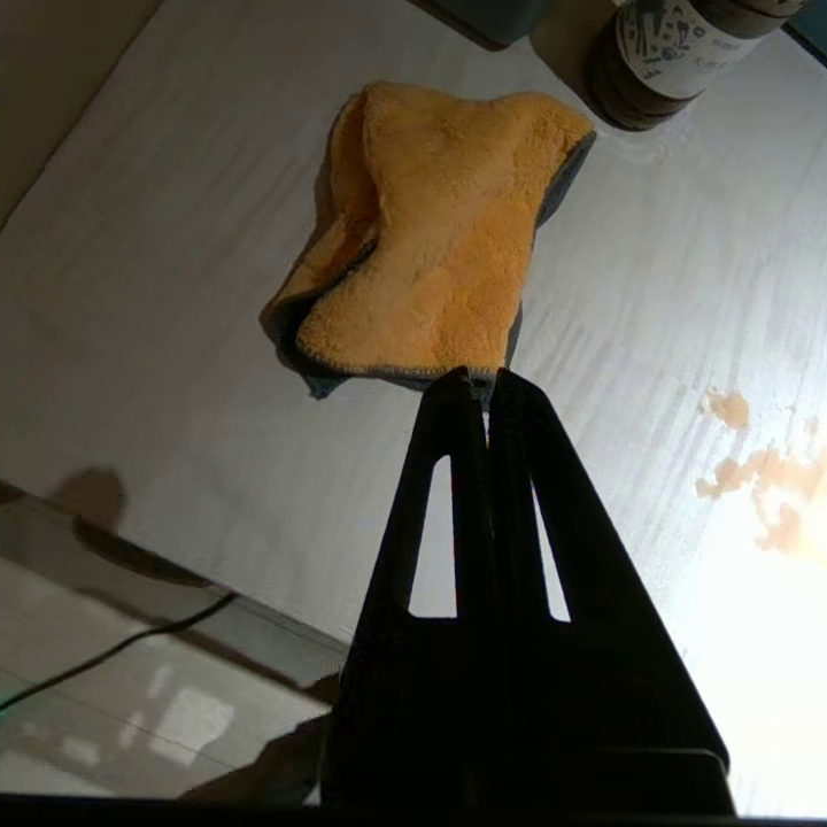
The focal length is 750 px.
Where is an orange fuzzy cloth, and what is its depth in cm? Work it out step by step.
Position in the image: (394, 306)
Edges: (369, 375), (475, 101)
Span in the image = √((475 − 369)² + (375 − 101)²) = 294 px
Real span ≈ 13.6 cm
Depth = focal length × real span / span in the image = 750 × 13.6 / 294 = 34.7 cm
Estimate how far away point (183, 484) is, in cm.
33.3
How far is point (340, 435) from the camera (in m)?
0.356
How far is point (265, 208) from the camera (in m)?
0.362
